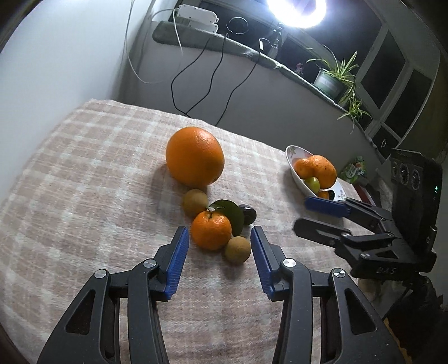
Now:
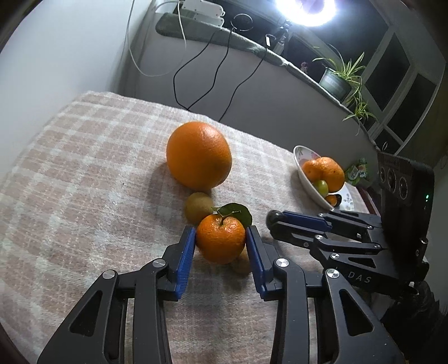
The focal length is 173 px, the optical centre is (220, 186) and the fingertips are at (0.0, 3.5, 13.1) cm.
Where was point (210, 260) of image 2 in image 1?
[204, 248]
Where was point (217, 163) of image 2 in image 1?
[211, 164]
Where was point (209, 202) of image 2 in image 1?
[204, 198]
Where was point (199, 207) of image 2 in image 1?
[195, 202]
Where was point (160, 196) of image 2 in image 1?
[161, 193]
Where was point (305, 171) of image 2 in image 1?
[297, 169]
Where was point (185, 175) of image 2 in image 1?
[182, 175]
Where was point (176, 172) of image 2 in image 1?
[174, 172]
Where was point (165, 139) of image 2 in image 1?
[165, 142]
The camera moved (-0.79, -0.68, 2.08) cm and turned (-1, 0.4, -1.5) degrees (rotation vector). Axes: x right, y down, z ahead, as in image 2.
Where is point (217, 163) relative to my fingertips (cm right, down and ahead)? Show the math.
Same point in image 1: (211, 164)
Lens distortion: small
Without the rotation = (211, 164) rotated by (1, -0.4, 1.5) degrees = (210, 161)
Disparity in x = 210 - 217 = -7 px, too small to triangulate
Depth: about 15.6 cm
Right of the camera = (x - centre x) * depth / focal length = (217 - 220) * 15.6 / 173 = -0.3 cm
Down from the camera = (y - centre y) * depth / focal length = (163 - 186) * 15.6 / 173 = -2.1 cm
Offset = (right, down, depth) - fingertips = (-0.3, -2.1, 15.6) - (0.0, 3.5, 13.1) = (-0.3, -5.6, 2.5) cm
Would closing now pinch that exact spot? no
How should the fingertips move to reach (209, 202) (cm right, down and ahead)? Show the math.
Same point in image 1: (204, 198)
Lens distortion: small
Without the rotation = (204, 198) rotated by (1, -0.4, 1.5) degrees = (203, 195)
Disparity in y = 195 - 202 = -7 px, too small to triangulate
Depth: about 15.2 cm
Right of the camera = (x - centre x) * depth / focal length = (209 - 220) * 15.2 / 173 = -1.0 cm
Down from the camera = (y - centre y) * depth / focal length = (202 - 186) * 15.2 / 173 = 1.4 cm
Offset = (right, down, depth) - fingertips = (-1.0, 1.4, 15.2) - (0.0, 3.5, 13.1) = (-1.0, -2.1, 2.1) cm
Would closing now pinch that exact spot? no
